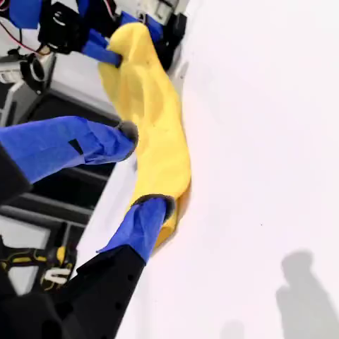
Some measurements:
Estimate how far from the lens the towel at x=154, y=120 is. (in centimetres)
42.3 centimeters, roughly.
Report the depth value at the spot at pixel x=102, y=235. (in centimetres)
Estimated at 62.7 centimeters.
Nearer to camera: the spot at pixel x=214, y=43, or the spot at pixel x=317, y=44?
Should be the spot at pixel x=317, y=44.
